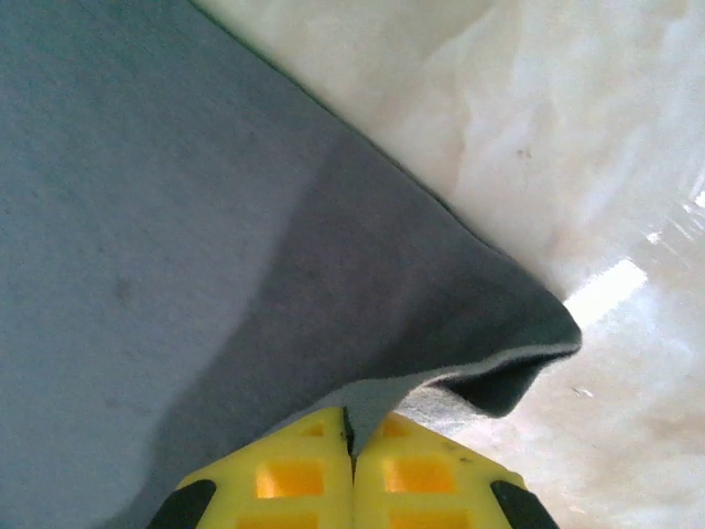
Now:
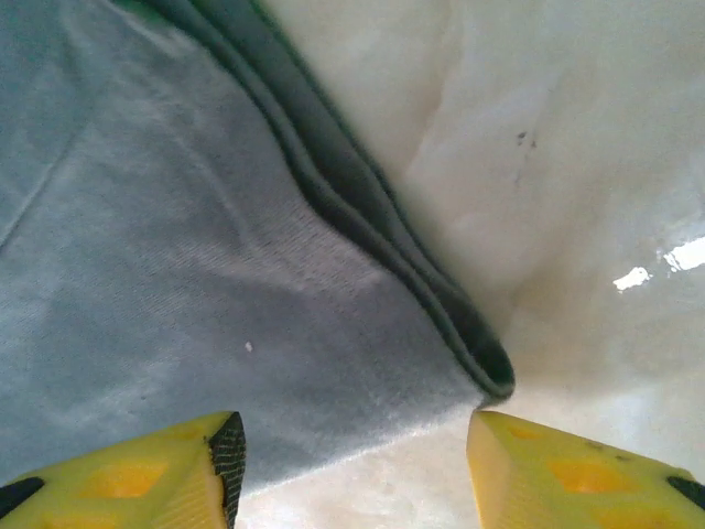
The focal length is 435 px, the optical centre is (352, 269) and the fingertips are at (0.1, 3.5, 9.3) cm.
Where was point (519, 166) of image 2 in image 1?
[524, 170]
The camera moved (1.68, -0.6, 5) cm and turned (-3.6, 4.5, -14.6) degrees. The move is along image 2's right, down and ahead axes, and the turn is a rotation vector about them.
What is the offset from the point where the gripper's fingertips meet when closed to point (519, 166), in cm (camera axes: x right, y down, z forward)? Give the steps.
Same point in image 1: (524, 170)
Lens distortion: small
Corrected for the turn = (524, 170) rotated by (3.6, -4.5, 14.6) degrees = (510, 186)
Parallax in y = 186 - 166 = 20 px
Pixels from centre = 186 - 269 = -83 px
Depth = (focal length * move down - pixels from centre * move ahead) / parallax = (435 * (-0.6) - (-83) * 5) / 20 = (-261 - (-415)) / 20 = 154 / 20 = 7.7 cm
Right of the camera = (x - centre x) * depth / focal length = (519 - 352) * 7.7 / 435 = 3.0 cm
Down from the camera = (y - centre y) * depth / focal length = (166 - 269) * 7.7 / 435 = -1.8 cm
Offset = (right, down, depth) - fingertips = (3.0, -1.8, 7.7) - (0.1, 3.5, 9.3) = (2.9, -5.3, -1.6) cm
Between the fingers? no
